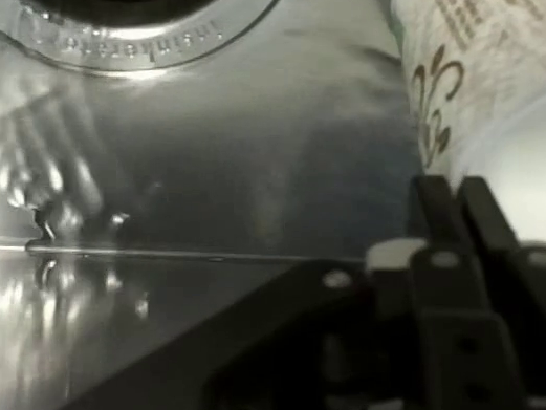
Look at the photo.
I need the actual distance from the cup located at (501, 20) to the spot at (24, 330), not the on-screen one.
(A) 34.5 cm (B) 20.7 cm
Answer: B
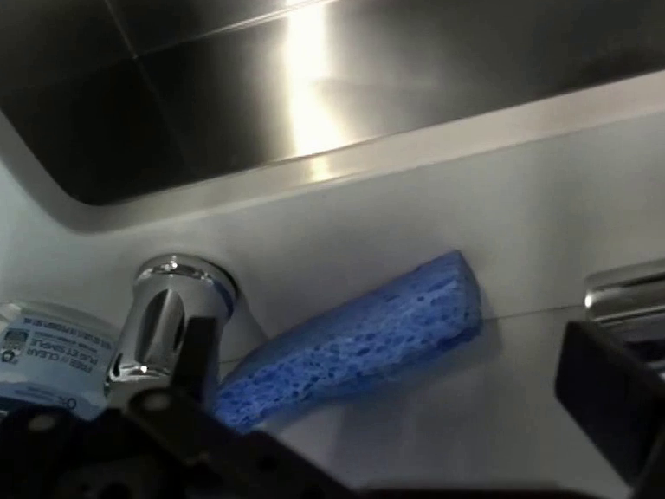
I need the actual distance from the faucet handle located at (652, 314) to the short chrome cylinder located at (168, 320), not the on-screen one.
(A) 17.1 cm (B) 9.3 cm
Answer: A
